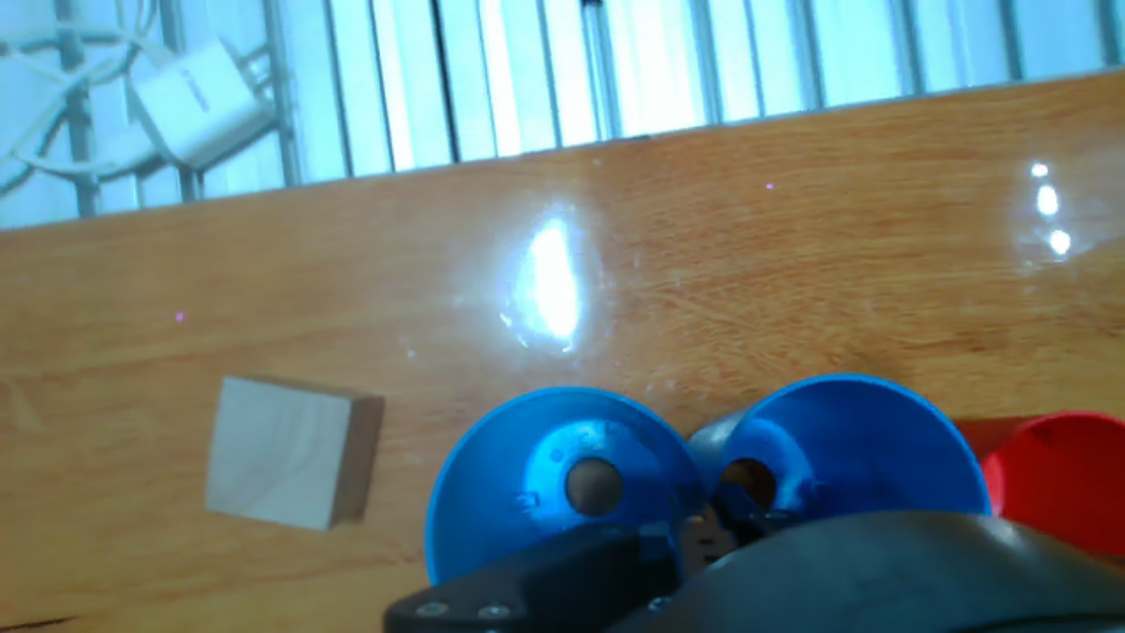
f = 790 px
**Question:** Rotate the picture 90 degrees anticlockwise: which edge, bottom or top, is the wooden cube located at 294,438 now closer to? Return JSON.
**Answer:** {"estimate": "bottom"}

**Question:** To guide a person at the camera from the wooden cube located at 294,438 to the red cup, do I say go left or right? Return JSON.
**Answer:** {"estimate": "right"}

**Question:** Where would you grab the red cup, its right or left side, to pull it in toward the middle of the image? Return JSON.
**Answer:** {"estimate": "left"}

